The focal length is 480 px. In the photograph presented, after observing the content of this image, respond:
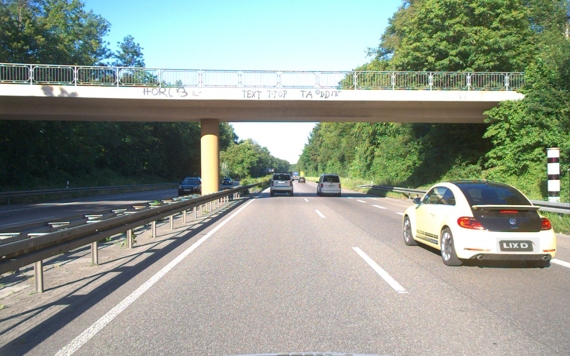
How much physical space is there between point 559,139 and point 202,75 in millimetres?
17330

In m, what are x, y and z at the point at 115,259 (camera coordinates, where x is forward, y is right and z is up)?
(9.19, -3.35, -1.54)

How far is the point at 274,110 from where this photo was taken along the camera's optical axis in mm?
27728

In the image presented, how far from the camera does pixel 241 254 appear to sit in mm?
9279

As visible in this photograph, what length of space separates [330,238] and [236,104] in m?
16.2

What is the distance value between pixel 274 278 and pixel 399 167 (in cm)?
4177

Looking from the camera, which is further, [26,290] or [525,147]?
[525,147]

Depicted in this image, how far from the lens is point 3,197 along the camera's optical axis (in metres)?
20.3

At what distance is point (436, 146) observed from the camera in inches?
1517

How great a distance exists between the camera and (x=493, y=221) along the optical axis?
23.9 ft

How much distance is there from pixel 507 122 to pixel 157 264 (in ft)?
73.3

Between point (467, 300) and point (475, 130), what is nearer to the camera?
point (467, 300)

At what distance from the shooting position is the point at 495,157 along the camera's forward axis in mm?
26526

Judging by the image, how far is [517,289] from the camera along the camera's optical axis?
21.9 feet

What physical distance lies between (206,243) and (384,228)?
5.95 metres

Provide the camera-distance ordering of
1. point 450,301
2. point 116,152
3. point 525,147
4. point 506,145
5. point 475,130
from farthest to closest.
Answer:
1. point 116,152
2. point 475,130
3. point 506,145
4. point 525,147
5. point 450,301

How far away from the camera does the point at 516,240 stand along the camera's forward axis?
699cm

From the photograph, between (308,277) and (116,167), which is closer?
(308,277)

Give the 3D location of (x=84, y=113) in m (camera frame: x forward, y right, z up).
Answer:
(26.31, -11.27, 3.23)

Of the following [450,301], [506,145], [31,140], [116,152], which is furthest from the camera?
[116,152]

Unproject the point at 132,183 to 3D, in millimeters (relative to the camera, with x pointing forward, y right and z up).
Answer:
(58604, -19244, -1013)

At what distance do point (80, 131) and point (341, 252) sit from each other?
44.6 m

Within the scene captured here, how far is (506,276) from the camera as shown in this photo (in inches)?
297
